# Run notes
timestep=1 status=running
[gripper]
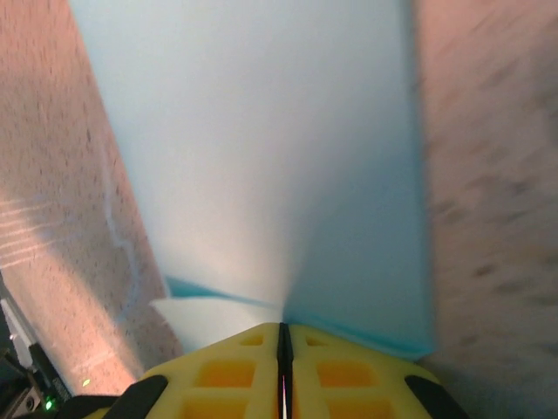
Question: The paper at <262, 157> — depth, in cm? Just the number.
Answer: 8.3

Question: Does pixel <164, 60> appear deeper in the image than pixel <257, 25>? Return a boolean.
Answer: True

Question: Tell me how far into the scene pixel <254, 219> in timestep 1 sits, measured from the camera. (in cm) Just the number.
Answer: 9.1

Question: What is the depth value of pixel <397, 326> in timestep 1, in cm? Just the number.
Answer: 7.1

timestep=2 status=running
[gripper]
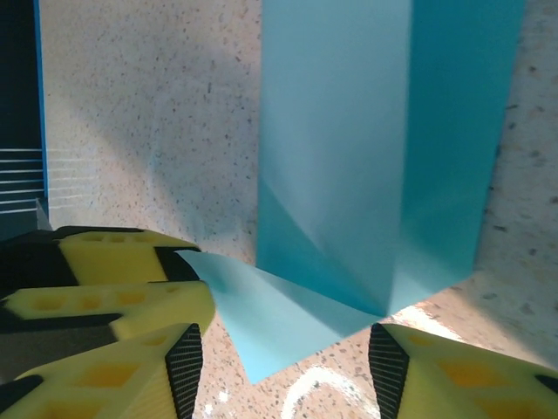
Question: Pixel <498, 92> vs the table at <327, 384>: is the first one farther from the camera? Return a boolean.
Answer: False

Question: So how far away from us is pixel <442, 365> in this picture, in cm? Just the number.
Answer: 6.7

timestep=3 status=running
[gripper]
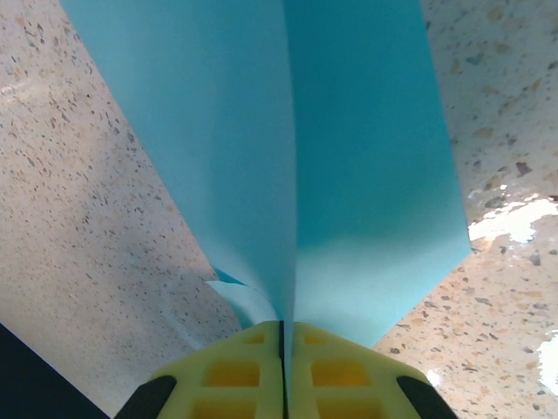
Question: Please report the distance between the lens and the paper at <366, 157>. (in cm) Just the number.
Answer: 8.5

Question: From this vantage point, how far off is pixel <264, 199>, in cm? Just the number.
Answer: 10.8

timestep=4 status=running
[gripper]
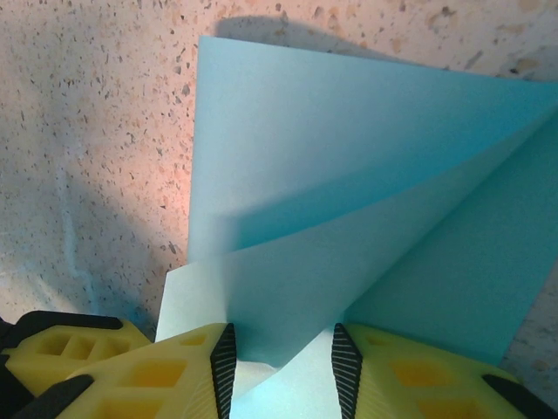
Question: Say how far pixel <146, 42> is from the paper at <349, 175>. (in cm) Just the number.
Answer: 8.6

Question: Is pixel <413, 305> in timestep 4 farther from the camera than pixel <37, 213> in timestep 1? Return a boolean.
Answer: False

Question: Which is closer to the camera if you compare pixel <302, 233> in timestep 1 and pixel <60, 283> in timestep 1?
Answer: pixel <302, 233> in timestep 1

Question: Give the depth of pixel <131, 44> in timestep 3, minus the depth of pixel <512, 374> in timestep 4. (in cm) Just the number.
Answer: 2.9

